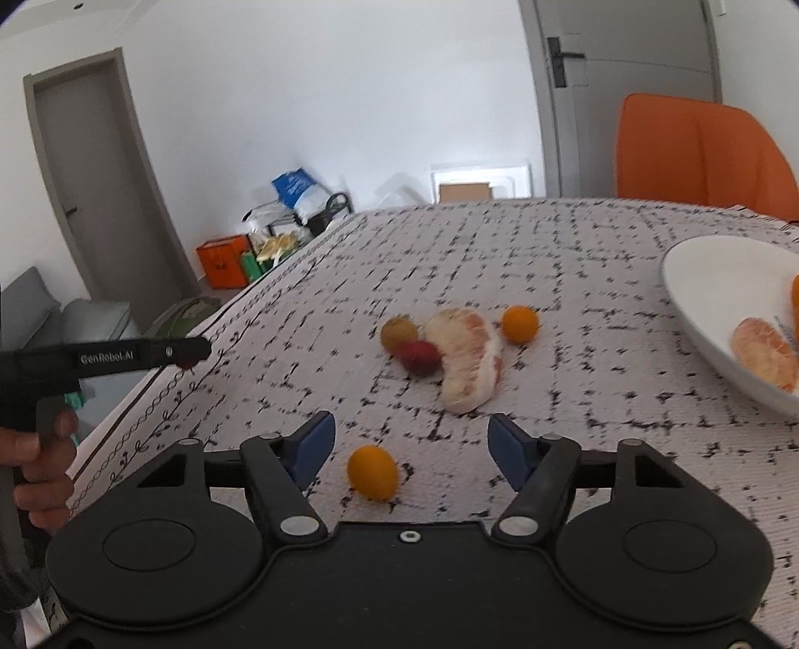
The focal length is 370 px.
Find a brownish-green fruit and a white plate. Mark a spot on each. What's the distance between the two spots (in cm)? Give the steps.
Brownish-green fruit: at (398, 333), depth ≈ 24.4 cm
White plate: at (709, 299), depth ≈ 21.0 cm
Gap across the image ≈ 23.1 cm
Depth gap = 24.4 - 21.0 = 3.4 cm
Straight-line distance = √(gap across the image² + depth gap²) = √(23.1² + 3.4²) = 23.3 cm
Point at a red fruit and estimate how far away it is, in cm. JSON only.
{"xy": [421, 357], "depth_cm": 22.5}
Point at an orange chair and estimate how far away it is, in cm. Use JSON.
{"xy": [699, 150], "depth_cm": 52.9}
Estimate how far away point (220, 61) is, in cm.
156.9
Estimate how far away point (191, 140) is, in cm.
194.6
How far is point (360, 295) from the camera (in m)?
0.33
